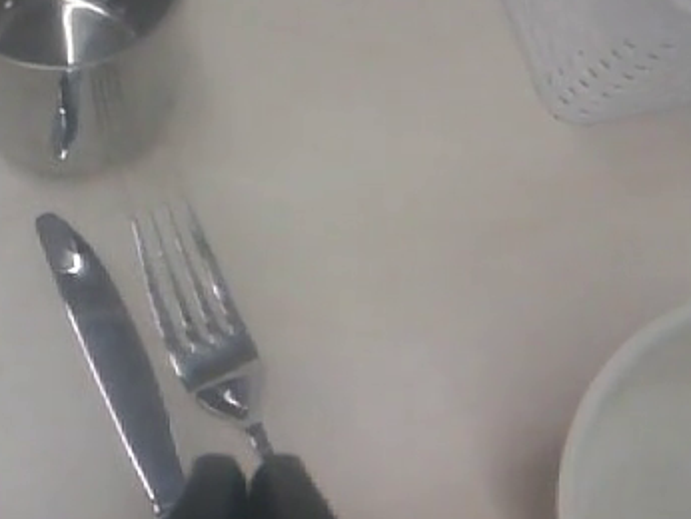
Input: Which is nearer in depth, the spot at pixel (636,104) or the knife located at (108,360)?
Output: knife located at (108,360)
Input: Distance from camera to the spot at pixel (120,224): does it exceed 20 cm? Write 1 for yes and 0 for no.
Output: 1
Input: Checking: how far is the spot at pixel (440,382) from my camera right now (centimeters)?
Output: 31.0
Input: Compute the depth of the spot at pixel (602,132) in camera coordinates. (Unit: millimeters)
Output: 350
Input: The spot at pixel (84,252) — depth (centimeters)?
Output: 29.4
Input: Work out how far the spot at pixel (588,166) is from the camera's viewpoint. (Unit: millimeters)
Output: 345
